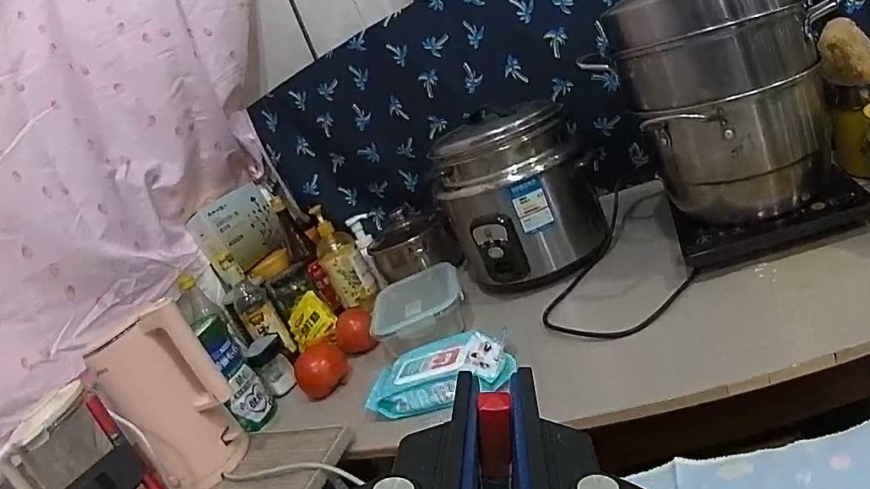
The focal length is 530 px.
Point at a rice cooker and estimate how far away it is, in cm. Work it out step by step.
Location: (519, 199)
Edge pixels: (453, 225), (588, 163)
Apparent size = √((588 − 453)² + (225 − 163)²) = 149 px
True size ≈ 22.9 cm
Distance = focal length × true size ÷ apparent size = 530 × 22.9 ÷ 149 = 81.5 cm
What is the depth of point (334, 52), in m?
1.002
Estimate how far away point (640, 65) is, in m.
0.608
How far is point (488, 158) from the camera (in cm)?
75.1
